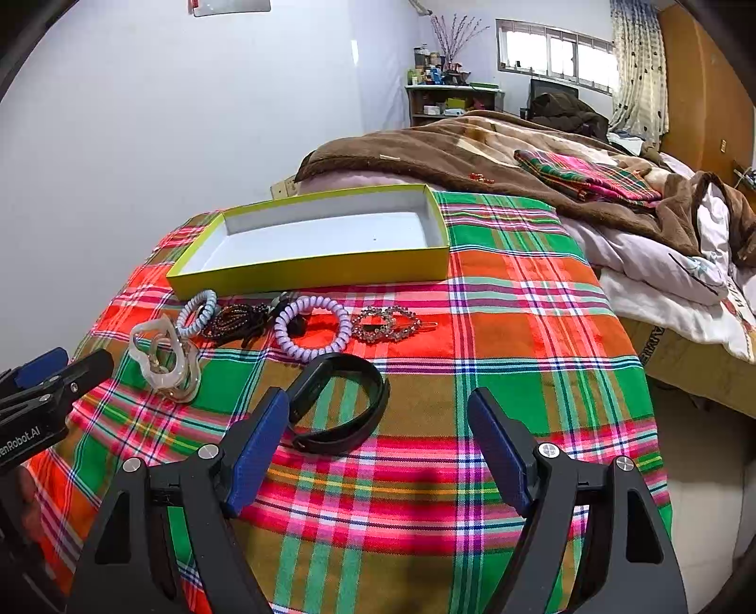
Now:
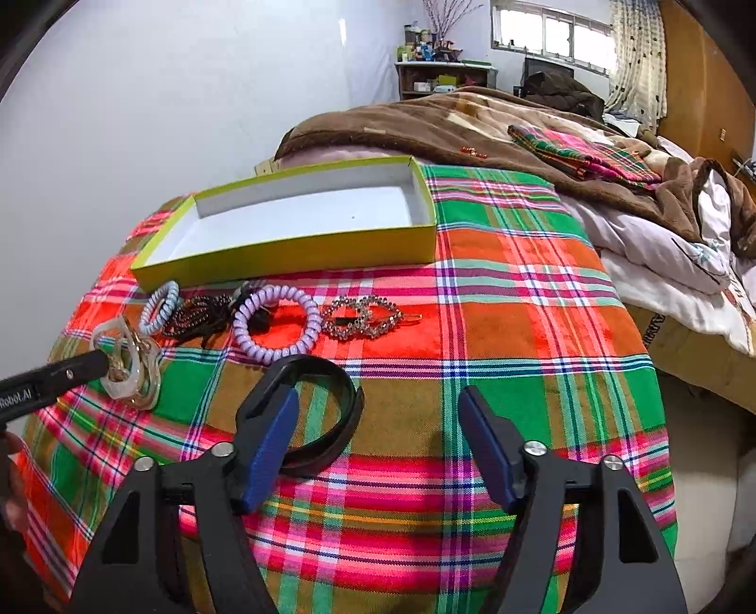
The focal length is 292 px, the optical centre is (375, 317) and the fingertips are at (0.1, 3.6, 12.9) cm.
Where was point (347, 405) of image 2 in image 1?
[375, 395]
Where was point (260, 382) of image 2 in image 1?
[299, 377]
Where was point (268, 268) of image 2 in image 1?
[300, 281]
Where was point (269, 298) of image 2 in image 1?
[305, 307]
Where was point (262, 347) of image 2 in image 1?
[301, 347]
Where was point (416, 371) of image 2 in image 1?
[433, 368]
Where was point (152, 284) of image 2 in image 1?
[187, 292]
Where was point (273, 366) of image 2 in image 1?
[310, 363]
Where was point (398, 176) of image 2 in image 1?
[413, 202]
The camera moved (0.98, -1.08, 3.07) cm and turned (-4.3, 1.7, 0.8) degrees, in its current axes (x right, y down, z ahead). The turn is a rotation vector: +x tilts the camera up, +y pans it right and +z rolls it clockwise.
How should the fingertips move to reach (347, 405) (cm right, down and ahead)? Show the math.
In image 1: (375, 395)
Lens distortion: small
Without the rotation = (375, 395) rotated by (4.3, -1.7, -0.8) degrees = (367, 372)
Disparity in y = 372 − 405 = -33 px
Pixels from centre = 372 − 317 = 55 px
Depth = (focal length × move down − pixels from centre × move ahead) / disparity = (292 × (-1.08) − 55 × 3.07) / (-33) = (-315.36 − 168.85) / (-33) = -484.21 / (-33) = 14.7 cm
Right of the camera ≈ -1.5 cm
Down from the camera ≈ 4.6 cm
Offset = (right, down, depth) − fingertips = (-1.5, 4.6, 14.7) − (0.1, 3.6, 12.9) = (-1.6, 1.0, 1.8) cm
If I closed now, would that point be between the fingertips? maybe
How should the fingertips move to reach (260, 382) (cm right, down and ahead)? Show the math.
In image 1: (299, 377)
Lens distortion: too large to triangulate
Depth ≈ 13.4 cm
Right of the camera ≈ -5.7 cm
Down from the camera ≈ 3.3 cm
Offset = (right, down, depth) − fingertips = (-5.7, 3.3, 13.4) − (0.1, 3.6, 12.9) = (-5.8, -0.3, 0.5) cm
If I closed now, would that point be between the fingertips? no
